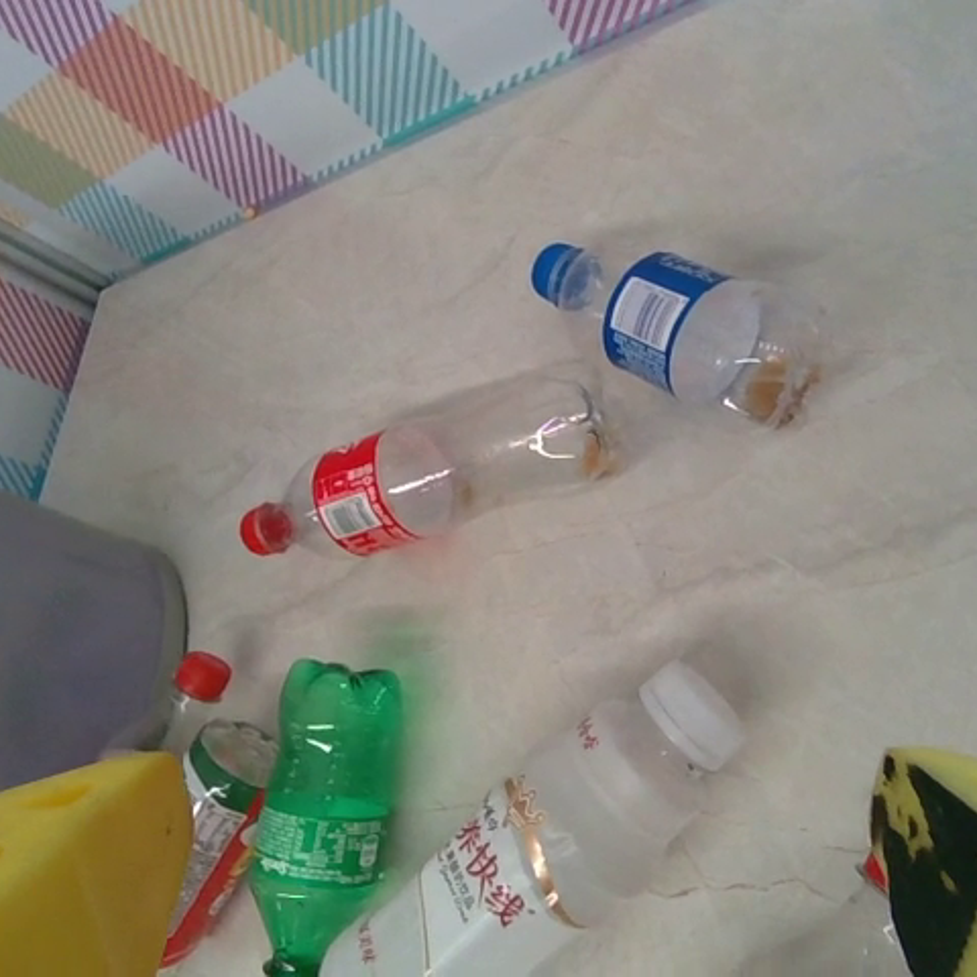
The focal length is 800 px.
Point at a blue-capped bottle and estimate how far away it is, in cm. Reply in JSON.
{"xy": [713, 336], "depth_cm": 32.3}
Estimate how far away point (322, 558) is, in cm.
49.7
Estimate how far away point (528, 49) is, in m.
0.540
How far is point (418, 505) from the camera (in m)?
0.405
